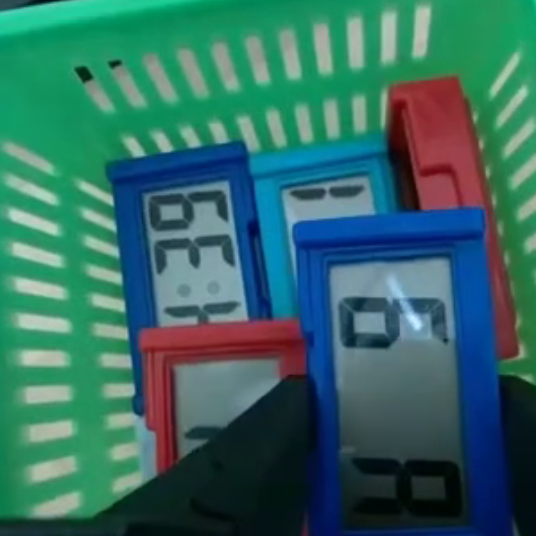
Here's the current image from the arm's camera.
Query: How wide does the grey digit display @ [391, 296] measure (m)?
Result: 0.021 meters
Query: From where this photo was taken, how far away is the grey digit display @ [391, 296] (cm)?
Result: 10.1 centimeters
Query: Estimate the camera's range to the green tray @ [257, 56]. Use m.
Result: 0.120 meters
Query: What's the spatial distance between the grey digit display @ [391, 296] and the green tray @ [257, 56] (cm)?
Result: 5.9 centimeters
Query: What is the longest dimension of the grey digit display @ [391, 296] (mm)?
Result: 45 millimeters
